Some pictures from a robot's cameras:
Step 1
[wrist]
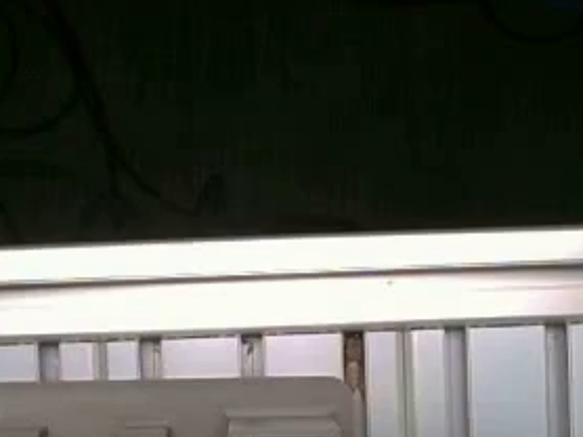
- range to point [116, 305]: 32 centimeters
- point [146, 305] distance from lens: 32 centimeters
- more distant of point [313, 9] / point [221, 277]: Point [313, 9]
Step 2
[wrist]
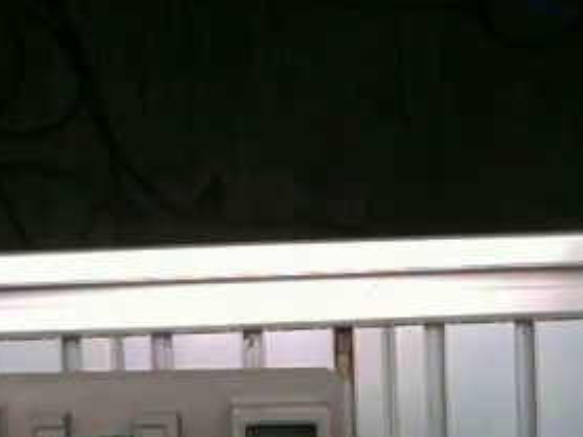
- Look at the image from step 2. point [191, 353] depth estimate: 36 centimeters
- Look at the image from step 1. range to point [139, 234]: 114 centimeters
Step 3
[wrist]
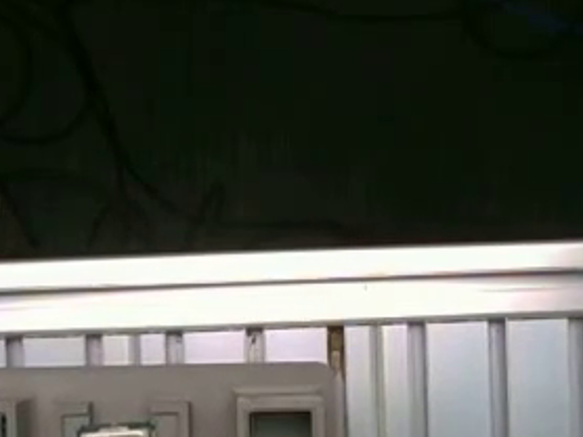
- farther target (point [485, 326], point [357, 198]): Point [357, 198]
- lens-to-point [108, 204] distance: 123 centimeters
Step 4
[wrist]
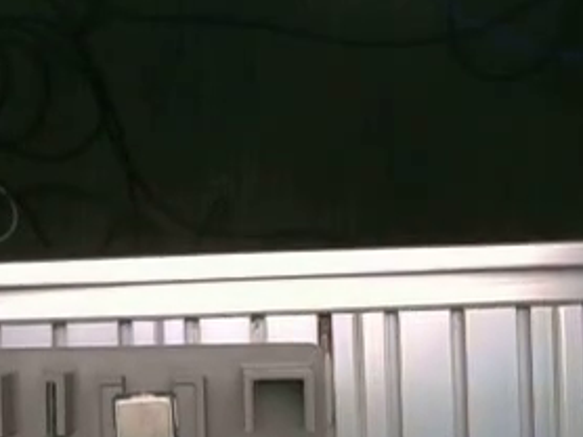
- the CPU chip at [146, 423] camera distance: 46 centimeters
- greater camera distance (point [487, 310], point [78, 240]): Point [78, 240]
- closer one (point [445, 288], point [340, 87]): Point [445, 288]
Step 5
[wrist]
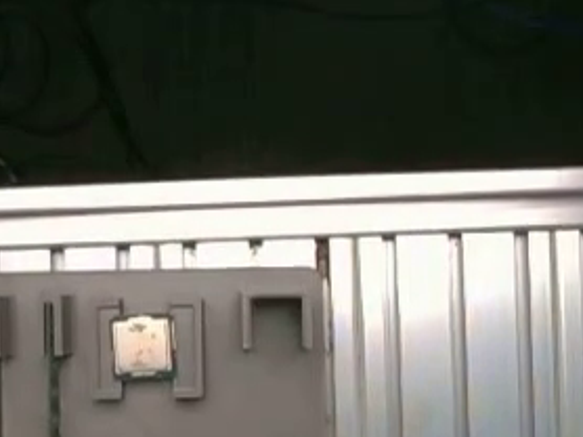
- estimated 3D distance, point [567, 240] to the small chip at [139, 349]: 26 centimeters
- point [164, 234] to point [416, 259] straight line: 15 centimeters
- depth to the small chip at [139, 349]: 47 centimeters
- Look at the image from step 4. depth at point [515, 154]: 137 centimeters
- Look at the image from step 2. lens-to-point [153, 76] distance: 121 centimeters
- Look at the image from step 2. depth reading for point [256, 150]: 120 centimeters
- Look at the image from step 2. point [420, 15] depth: 124 centimeters
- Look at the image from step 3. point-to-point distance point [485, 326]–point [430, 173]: 87 centimeters
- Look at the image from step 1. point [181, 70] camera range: 117 centimeters
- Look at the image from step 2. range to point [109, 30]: 121 centimeters
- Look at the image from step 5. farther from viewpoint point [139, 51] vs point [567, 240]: Point [139, 51]
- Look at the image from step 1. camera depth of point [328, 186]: 117 centimeters
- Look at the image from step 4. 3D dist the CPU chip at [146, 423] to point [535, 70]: 110 centimeters
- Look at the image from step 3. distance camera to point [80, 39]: 126 centimeters
